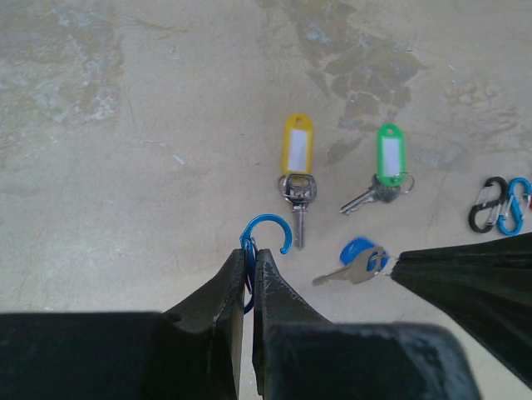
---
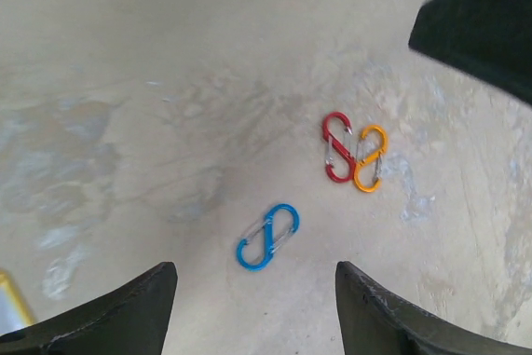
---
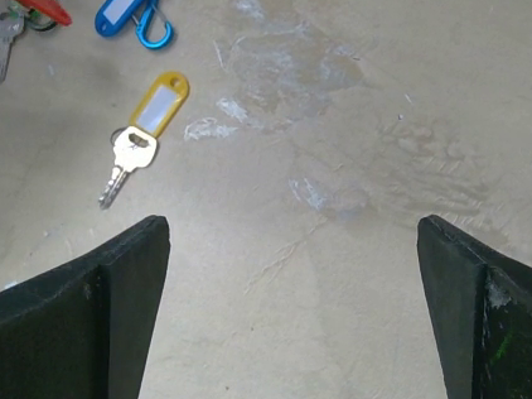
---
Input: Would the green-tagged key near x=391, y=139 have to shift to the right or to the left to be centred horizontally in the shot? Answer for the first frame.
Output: Left.
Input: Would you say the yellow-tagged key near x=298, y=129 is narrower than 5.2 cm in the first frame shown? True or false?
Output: True.
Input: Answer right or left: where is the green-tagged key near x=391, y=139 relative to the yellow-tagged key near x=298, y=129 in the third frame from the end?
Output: Right.
